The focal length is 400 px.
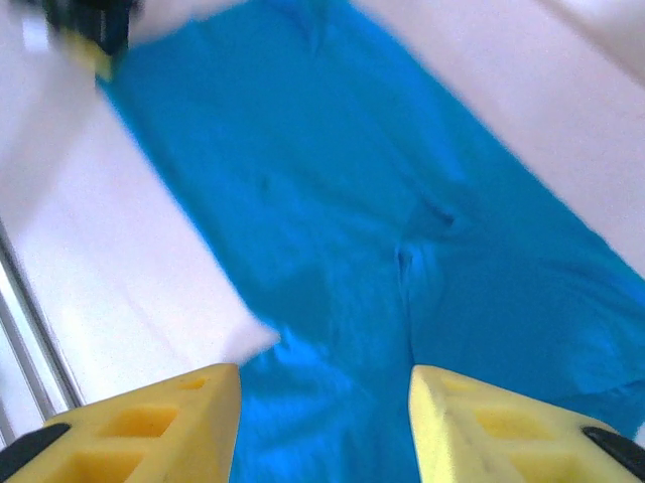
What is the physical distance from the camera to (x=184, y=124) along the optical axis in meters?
0.419

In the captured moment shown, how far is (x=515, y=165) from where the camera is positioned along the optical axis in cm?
42.3

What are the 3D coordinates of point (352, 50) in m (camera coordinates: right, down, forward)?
(0.038, -0.231, 0.476)

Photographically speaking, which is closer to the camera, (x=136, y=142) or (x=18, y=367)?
(x=18, y=367)

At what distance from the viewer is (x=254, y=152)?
41.1 centimetres

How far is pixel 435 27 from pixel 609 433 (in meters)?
0.549

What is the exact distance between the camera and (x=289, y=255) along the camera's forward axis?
372 millimetres

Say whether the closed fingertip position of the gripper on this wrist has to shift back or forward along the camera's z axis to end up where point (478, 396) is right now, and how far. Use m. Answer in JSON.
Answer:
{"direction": "back", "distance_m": 0.020}

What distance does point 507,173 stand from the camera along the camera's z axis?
0.417 meters

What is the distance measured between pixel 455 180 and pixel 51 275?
1.302ft

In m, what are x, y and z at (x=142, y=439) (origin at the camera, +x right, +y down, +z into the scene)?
(-0.028, 0.031, 0.062)

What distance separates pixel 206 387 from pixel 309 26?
504 mm

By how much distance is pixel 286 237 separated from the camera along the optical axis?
0.379 m

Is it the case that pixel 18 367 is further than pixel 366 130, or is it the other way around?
pixel 366 130

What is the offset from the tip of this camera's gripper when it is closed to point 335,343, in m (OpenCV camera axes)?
(0.011, 0.055, 0.250)

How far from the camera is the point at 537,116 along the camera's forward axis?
463 mm

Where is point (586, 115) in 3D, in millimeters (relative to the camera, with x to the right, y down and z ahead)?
(318, -152, 469)

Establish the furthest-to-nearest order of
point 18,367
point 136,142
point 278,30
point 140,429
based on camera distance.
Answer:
point 278,30, point 136,142, point 18,367, point 140,429

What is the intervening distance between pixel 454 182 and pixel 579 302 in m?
0.165

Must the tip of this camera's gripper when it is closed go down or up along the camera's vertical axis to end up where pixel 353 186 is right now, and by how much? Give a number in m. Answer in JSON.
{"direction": "up", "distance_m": 0.089}

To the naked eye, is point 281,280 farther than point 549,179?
No

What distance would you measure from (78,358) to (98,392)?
0.113 ft

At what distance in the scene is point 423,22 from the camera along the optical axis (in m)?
0.510

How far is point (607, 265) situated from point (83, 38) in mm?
560

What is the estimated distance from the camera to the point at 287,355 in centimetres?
33.7

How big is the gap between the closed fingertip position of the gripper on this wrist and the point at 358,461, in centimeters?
26.1

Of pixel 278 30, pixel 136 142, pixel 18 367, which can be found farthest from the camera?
pixel 278 30
